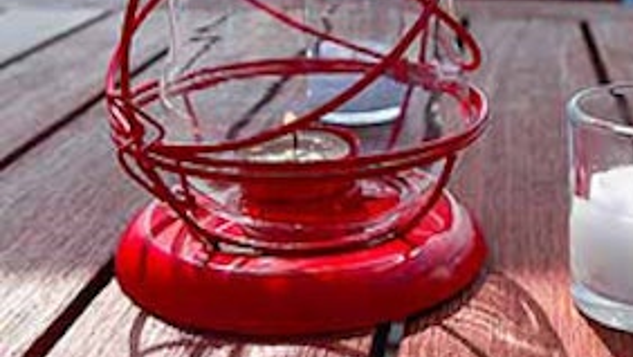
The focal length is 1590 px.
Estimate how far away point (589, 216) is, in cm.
43.3
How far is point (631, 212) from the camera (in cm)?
42.6
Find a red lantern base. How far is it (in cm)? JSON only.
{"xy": [295, 281], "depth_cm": 42.1}
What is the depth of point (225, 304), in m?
0.42
